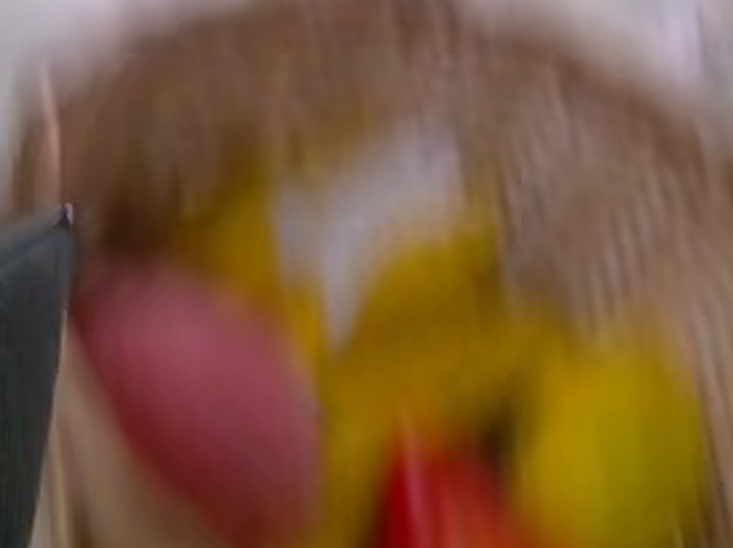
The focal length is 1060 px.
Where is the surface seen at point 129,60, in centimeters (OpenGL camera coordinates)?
(-4.6, 4.2, -20.3)

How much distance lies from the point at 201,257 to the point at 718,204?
12.9cm

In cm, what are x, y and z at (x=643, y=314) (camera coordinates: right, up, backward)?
(7.6, -1.1, -29.3)

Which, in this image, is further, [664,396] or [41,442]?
[664,396]

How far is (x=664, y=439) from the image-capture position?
0.849 ft

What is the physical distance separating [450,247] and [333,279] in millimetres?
34

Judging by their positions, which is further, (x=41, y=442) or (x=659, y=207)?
(x=659, y=207)

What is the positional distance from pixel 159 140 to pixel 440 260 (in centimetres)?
7.2

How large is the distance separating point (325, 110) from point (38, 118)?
0.102 meters

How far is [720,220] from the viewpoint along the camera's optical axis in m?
0.267

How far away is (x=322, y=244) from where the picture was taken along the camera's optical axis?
0.795 feet

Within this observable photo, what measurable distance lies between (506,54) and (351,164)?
49 millimetres

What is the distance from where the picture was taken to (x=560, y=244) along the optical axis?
30.1 centimetres

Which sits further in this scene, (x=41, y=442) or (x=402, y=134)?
(x=402, y=134)

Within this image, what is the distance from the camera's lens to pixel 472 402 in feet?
0.872

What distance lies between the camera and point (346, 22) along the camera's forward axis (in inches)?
9.97

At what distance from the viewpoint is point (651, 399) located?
0.871ft

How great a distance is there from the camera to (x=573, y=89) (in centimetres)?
27.1

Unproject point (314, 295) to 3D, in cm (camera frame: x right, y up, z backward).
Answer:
(-1.2, -0.4, -23.8)

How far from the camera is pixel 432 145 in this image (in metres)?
0.277

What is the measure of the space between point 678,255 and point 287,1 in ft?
0.403
